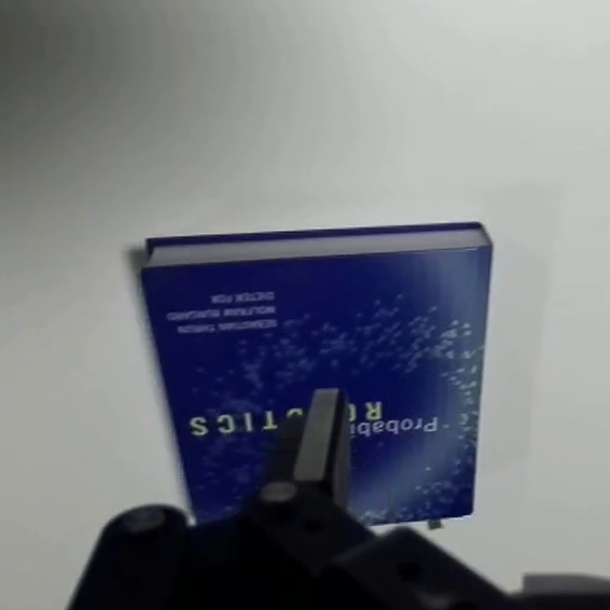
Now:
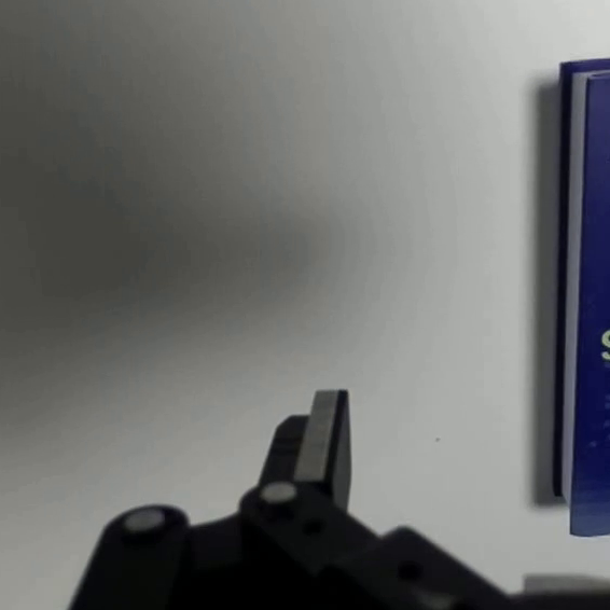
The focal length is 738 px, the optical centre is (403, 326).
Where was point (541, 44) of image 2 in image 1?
[128, 225]
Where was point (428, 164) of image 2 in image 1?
[59, 300]
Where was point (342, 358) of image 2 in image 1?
[18, 423]
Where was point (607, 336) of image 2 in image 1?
[194, 421]
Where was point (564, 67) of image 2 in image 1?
[148, 241]
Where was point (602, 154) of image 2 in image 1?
[161, 314]
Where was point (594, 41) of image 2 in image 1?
[168, 225]
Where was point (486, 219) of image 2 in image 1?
[111, 334]
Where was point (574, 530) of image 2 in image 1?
hidden
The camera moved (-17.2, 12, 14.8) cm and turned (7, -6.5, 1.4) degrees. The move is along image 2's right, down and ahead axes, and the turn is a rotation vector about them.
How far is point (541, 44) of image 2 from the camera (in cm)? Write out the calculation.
In image 1: (128, 225)
Lens distortion: small
Corrected for the turn = (128, 225) rotated by (-7, 6.5, -1.4) degrees = (221, 323)
Parallax in x = 221 - 541 = -320 px
Pixels from centre = 221 - 403 = -182 px
Depth = (focal length · move right - pixels from centre · move ahead) / parallax = (738 · (-17.2) - (-182) · 14.8) / (-320) = (-12693.6 - (-2693.6)) / (-320) = -10000 / (-320) = 31.2 cm
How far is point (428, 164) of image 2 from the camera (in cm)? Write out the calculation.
In image 1: (59, 300)
Lens distortion: small
Corrected for the turn = (59, 300) rotated by (-7, 6.5, -1.4) degrees = (156, 397)
Parallax in x = 156 - 428 = -272 px
Pixels from centre = 156 - 403 = -247 px
Depth = (focal length · move right - pixels from centre · move ahead) / parallax = (738 · (-17.2) - (-247) · 14.8) / (-272) = (-12693.6 - (-3655.6)) / (-272) = -9038 / (-272) = 33.2 cm
